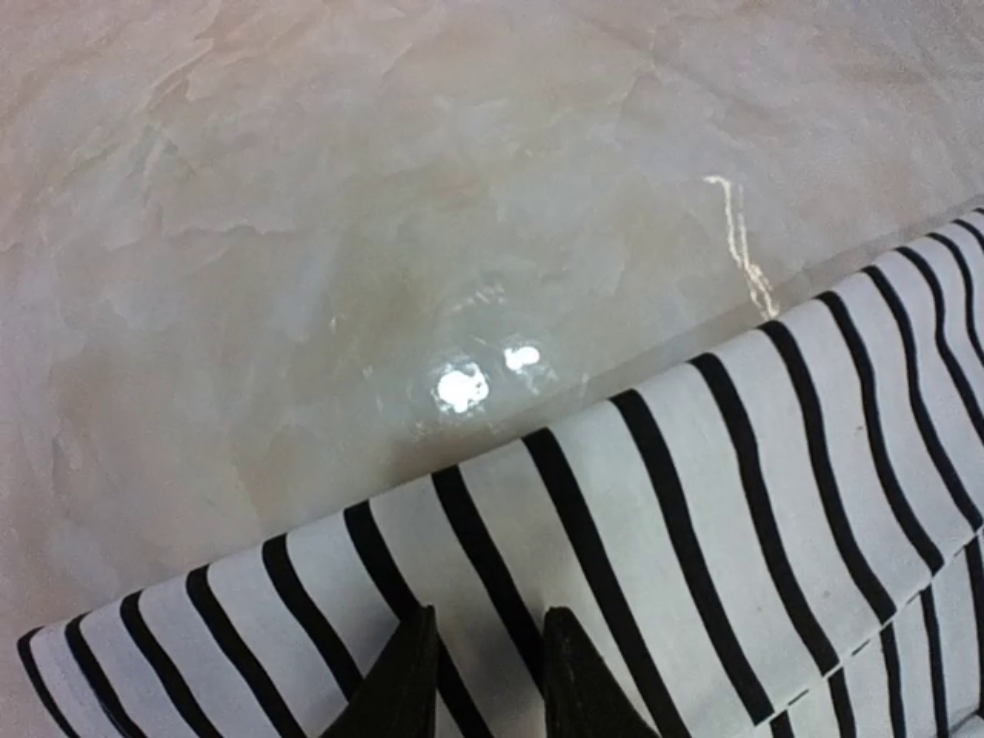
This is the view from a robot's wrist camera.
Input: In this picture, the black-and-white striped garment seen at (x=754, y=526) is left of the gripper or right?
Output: right
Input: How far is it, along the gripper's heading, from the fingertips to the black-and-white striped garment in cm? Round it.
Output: 1
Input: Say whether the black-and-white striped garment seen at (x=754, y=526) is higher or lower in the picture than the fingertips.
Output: higher
